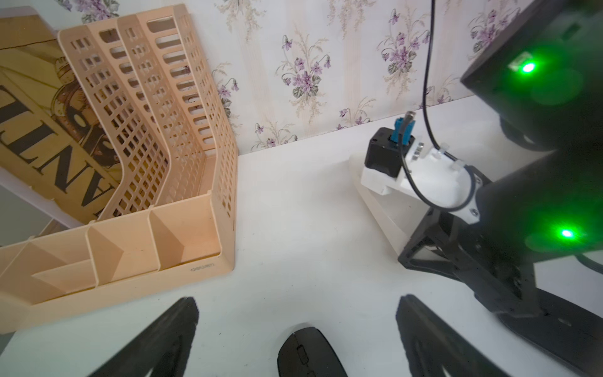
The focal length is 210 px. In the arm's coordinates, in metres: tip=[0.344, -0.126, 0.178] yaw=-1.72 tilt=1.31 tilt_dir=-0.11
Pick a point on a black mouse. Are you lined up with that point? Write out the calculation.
Black mouse: pixel (306, 354)
Where the gripper would land if lowered straight down: below the picture
Gap right in the picture ≈ -0.013 m
Gap up in the picture ≈ 0.014 m
Picture right, in the arm's axes = (cos(yaw), sin(yaw)) = (cos(-1.72), sin(-1.72)) = (-0.149, -0.989)
Picture up, in the arm's axes = (-sin(yaw), cos(yaw)) = (0.989, -0.149)
Move = gap right · picture right + gap up · picture up = -0.013 · (-0.149, -0.989) + 0.014 · (0.989, -0.149) = (0.016, 0.011) m
Goal = tip + move = (0.344, -0.126) + (0.016, 0.011) = (0.360, -0.115) m
Distance to move = √(0.016² + 0.011²) = 0.019 m
Lined up (within 0.02 m)? 0.019 < 0.02, so yes
